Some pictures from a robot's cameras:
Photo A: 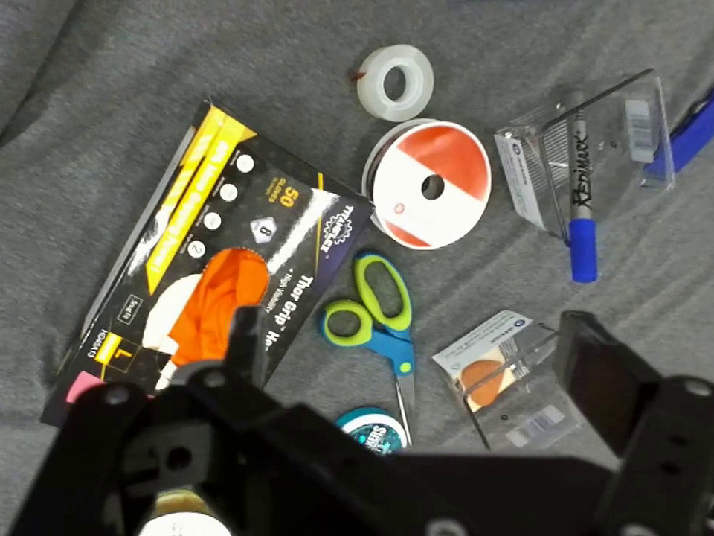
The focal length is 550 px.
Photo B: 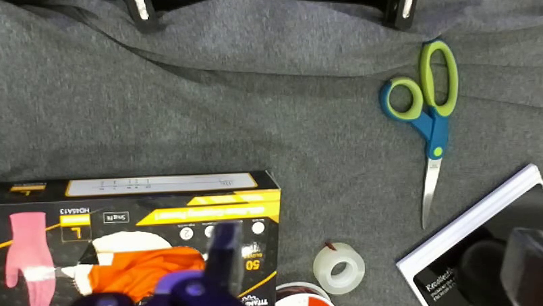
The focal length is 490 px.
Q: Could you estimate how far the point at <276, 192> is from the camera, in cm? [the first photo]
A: 36.4
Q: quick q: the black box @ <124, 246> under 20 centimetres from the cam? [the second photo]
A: no
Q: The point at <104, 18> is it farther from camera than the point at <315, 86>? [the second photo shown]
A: no
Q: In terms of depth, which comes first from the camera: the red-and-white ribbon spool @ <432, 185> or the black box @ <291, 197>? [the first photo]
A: black box
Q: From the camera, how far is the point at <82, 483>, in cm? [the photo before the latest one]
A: 8.1
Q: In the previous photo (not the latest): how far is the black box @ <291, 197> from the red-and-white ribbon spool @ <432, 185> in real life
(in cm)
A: 13.7
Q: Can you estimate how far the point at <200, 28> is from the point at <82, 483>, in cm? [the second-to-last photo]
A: 35.5
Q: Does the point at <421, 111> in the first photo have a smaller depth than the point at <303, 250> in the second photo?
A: yes
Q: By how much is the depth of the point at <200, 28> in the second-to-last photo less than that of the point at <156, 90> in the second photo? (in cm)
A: 8.4
